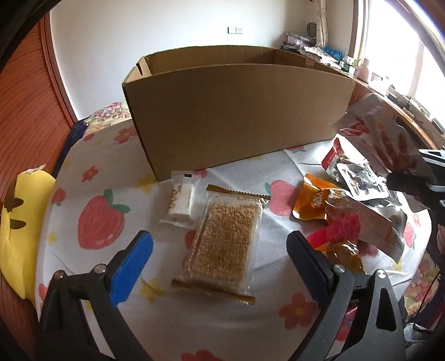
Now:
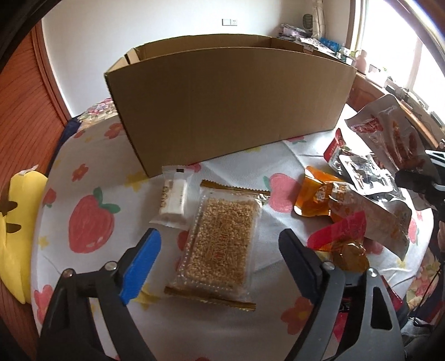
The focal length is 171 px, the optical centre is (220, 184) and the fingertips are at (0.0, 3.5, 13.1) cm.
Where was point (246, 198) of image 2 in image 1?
[248, 202]
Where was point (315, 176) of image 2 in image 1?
[313, 183]
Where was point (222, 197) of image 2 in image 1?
[226, 200]
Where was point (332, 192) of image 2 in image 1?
[328, 197]
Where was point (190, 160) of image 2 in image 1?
[198, 166]
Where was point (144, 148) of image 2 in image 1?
[155, 154]
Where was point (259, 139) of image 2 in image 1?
[261, 148]
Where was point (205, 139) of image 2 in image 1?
[212, 148]
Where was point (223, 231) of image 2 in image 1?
[226, 230]
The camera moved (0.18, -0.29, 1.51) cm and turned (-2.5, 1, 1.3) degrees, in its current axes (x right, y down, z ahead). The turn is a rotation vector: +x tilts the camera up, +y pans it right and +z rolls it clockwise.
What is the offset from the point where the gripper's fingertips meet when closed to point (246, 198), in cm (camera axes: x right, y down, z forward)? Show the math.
Same point in image 1: (248, 202)
Lens distortion: small
Corrected for the turn = (248, 202) rotated by (2.5, -1, -1.3) degrees = (245, 194)
Parallax in y = 194 - 198 = -4 px, too small to triangulate
Depth ≈ 14.2 cm
Right of the camera = (x - centre x) * depth / focal length = (246 - 220) * 14.2 / 171 = 2.2 cm
Down from the camera = (y - centre y) * depth / focal length = (198 - 184) * 14.2 / 171 = 1.2 cm
Offset = (right, down, depth) - fingertips = (2.2, 1.2, 14.2) - (0.0, 3.5, 13.1) = (2.2, -2.3, 1.1) cm
Between the fingers? no
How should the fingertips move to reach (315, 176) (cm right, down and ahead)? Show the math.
Same point in image 1: (313, 183)
Lens distortion: too large to triangulate
Depth ≈ 16.5 cm
Right of the camera ≈ 10.3 cm
Down from the camera ≈ -0.9 cm
Offset = (right, down, depth) - fingertips = (10.3, -0.9, 16.5) - (0.0, 3.5, 13.1) = (10.3, -4.4, 3.4) cm
Between the fingers? no
